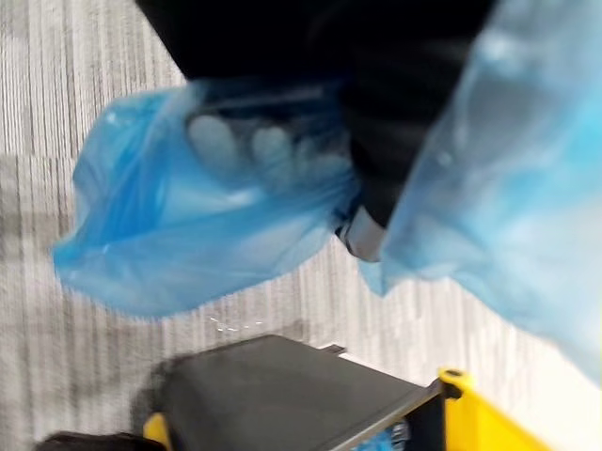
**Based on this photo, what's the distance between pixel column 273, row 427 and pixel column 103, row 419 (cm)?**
35.3 centimetres

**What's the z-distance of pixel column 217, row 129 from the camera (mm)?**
68 millimetres

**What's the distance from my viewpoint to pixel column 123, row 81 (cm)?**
48.8 centimetres

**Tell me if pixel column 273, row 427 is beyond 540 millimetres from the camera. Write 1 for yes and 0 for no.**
0

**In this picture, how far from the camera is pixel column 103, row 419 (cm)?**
45.3 centimetres

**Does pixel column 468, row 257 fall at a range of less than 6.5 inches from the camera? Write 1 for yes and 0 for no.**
1

